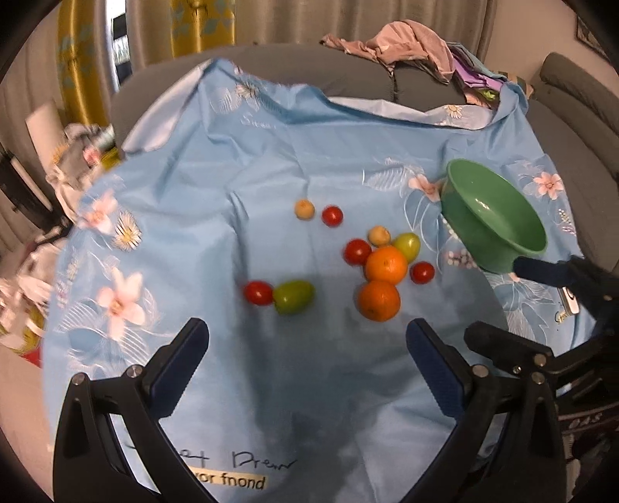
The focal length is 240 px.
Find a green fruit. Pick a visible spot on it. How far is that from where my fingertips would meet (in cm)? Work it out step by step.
Where the fingertips would meet: pixel (310, 314), depth ≈ 13.1 cm
Green fruit: pixel (293, 296), depth ≈ 22.7 cm
Ahead = object depth − fingertip depth = 22.7 − 13.1 = 9.6 cm
Right of the fingertips ≈ -1.6 cm
Down from the fingertips ≈ 0.7 cm
Distance = √(ahead² + right² + down²) = √(9.6² + (-1.6)² + 0.7²) = 9.8 cm
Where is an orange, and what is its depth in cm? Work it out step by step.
Pixel: (379, 297)
Edges: (379, 280), (379, 321)
Apparent size = 321 − 280 = 41 px
Physical size ≈ 4.1 cm
Distance from the camera = focal length × physical size ÷ apparent size = 240 × 4.1 ÷ 41 = 24.0 cm
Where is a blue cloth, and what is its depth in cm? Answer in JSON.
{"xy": [319, 402], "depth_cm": 17.8}
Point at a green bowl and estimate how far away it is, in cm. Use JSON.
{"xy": [493, 219], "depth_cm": 30.4}
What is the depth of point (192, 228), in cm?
27.7
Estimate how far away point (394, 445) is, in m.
0.147
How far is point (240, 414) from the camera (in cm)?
17.0
